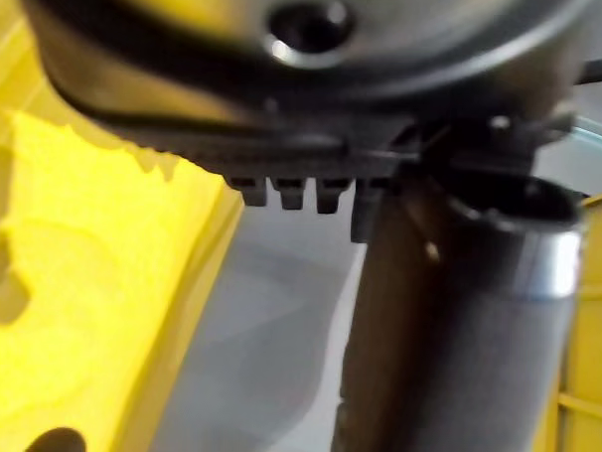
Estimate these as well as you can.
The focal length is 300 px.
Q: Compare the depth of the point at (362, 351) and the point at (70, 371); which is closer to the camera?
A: The point at (362, 351).
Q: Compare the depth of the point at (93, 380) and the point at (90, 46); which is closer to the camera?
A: The point at (90, 46).
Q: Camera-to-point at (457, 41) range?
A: About 42 millimetres.
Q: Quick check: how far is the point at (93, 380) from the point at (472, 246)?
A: About 218 millimetres.
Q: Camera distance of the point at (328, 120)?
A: About 50 millimetres.
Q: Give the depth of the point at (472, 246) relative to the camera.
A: About 40 millimetres.
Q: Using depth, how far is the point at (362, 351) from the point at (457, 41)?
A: About 60 millimetres.
